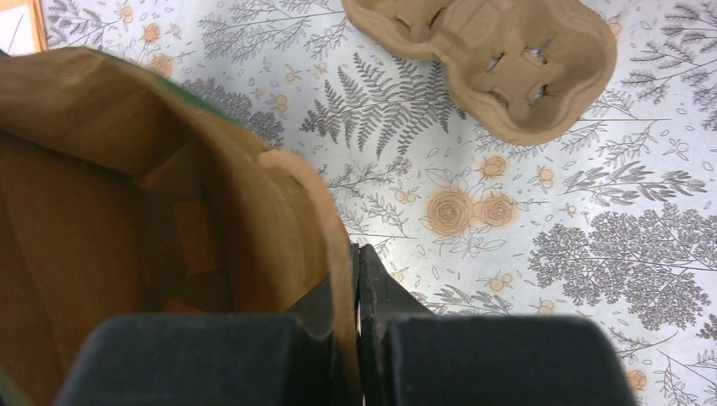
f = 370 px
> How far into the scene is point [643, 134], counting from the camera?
Around 11.9 inches.
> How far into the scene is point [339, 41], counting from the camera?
Around 13.7 inches.
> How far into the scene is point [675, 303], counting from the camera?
Around 12.0 inches.
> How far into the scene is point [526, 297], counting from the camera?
Around 12.9 inches.
